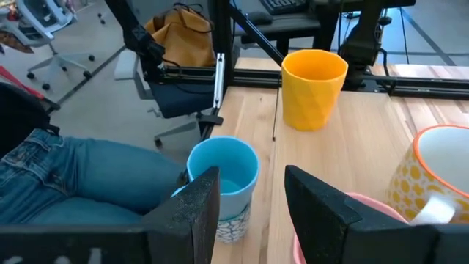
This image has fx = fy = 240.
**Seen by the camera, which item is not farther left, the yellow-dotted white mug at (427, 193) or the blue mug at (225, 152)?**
the yellow-dotted white mug

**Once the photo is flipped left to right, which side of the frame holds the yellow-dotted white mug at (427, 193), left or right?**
left

